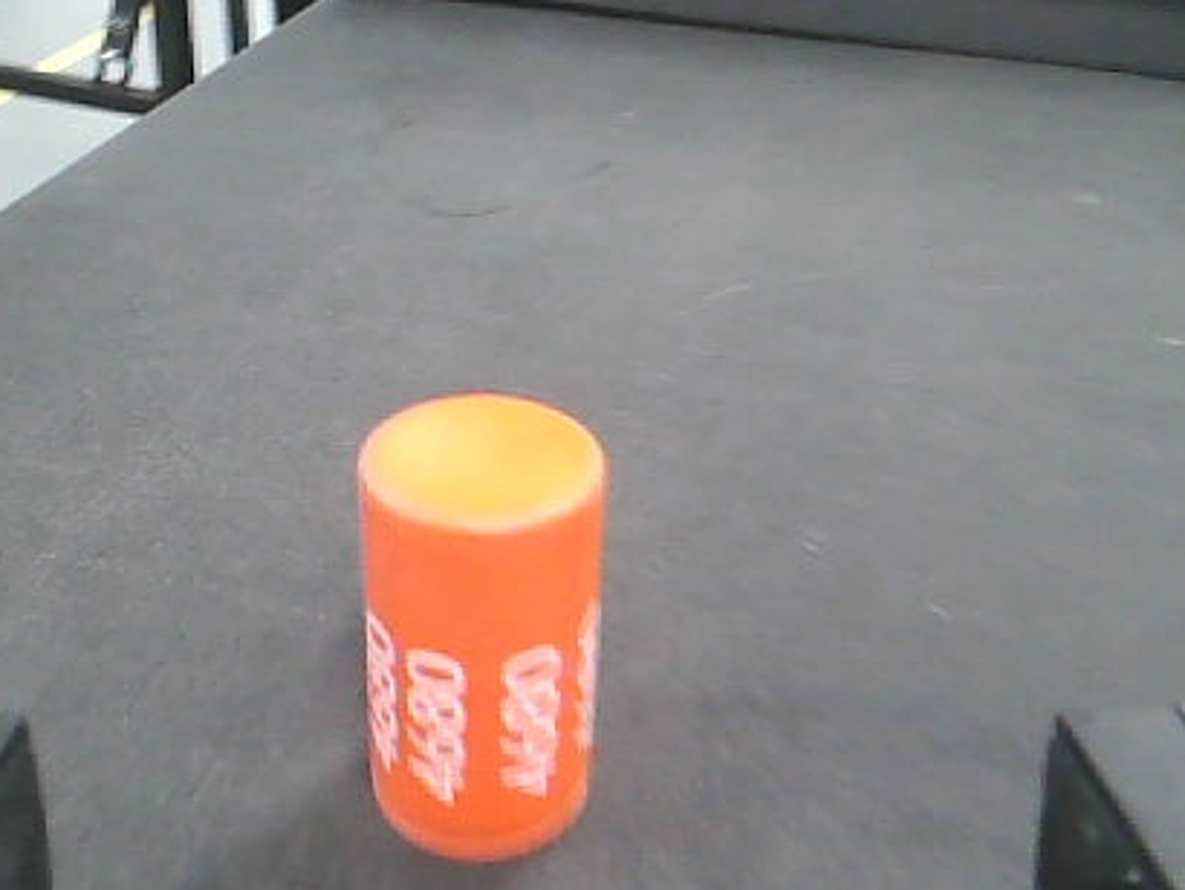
the orange cylinder grasp width ... 4.4 centimetres
the orange cylinder longest dimension ... 9.4 centimetres
depth of the orange cylinder ... 26.4 centimetres
